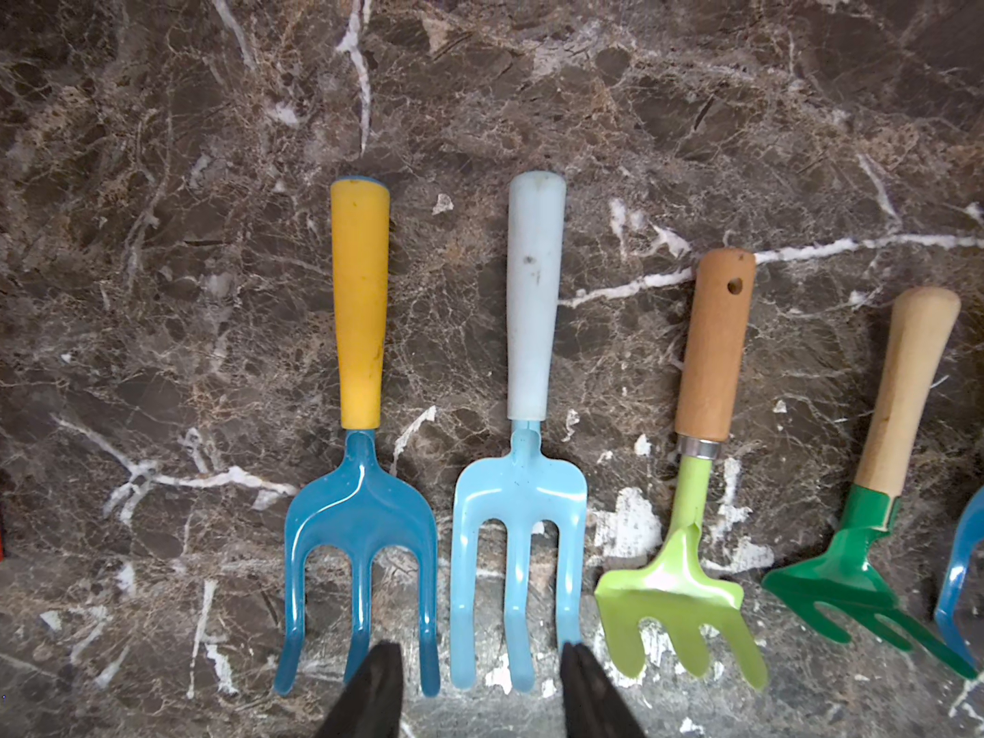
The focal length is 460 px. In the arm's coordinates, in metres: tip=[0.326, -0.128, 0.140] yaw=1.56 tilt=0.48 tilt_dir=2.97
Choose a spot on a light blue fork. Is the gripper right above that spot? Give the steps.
Light blue fork: at (524, 488)
Going straight down, the gripper lands at: (458, 526)
Gap right in the picture ≈ 0.031 m
Gap up in the picture ≈ 0.017 m
Picture right, in the arm's axes = (cos(yaw), sin(yaw)) = (cos(1.56), sin(1.56)) = (0.011, 1.000)
Picture up, in the arm's axes = (-sin(yaw), cos(yaw)) = (-1.000, 0.011)
Move = gap right × picture right + gap up × picture up = 0.031 × (0.011, 1.000) + 0.017 × (-1.000, 0.011) = (-0.017, 0.031) m
Goal = tip + move = (0.326, -0.128) + (-0.017, 0.031) = (0.309, -0.097) m
Distance to move = √((-0.017)² + 0.031²) = 0.035 m
Lined up (within 0.02 m)? 0.035 ≥ 0.02, so no
